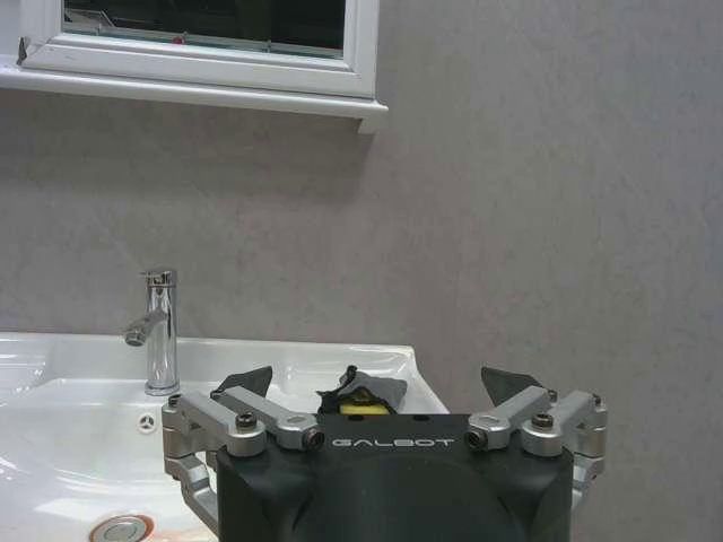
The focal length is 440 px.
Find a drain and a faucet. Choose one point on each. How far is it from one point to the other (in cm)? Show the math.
Drain: pixel (131, 525), depth ≈ 54.4 cm
Faucet: pixel (159, 277), depth ≈ 62.8 cm
Difference in the image plane ≈ 31.0 cm
Depth difference = 62.8 - 54.4 = 8.4 cm
Straight-line distance = sqrt(difference in the image plane^2 + depth difference^2) = sqrt(31.0^2 + 8.4^2) = 32.1 cm
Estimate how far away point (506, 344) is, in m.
0.799
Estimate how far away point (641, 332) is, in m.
0.810
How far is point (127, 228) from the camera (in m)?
0.710
